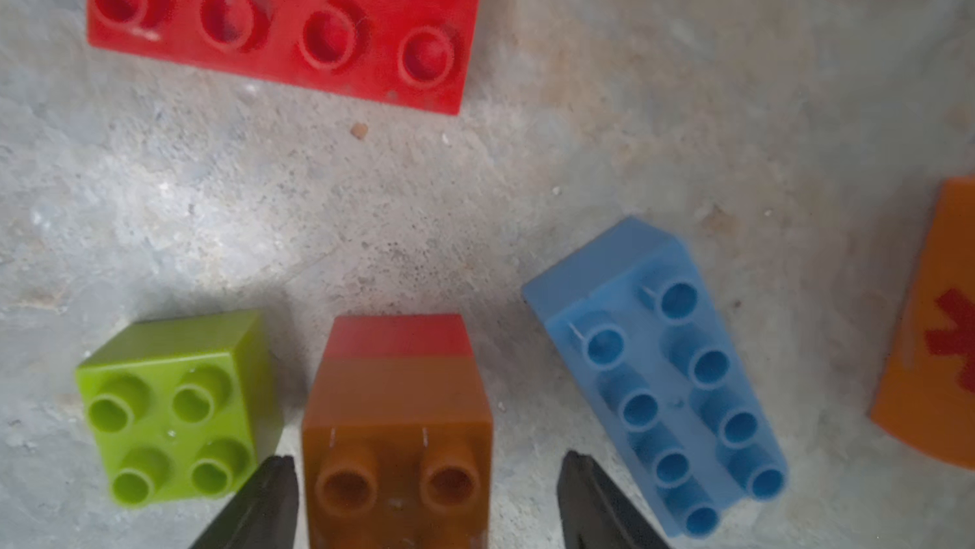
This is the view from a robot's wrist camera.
Input: Which horizontal and vertical shift centers the end effector on the lime green brick at (172, 404) (cm)? Number only. Use signs: + is left and up.
Output: 5.2, 1.8
Input: Which horizontal and vertical shift centers the end effector on the two-brick stem at (398, 419) (cm)? Number only. Use signs: + is left and up.
Output: 0.5, 2.9
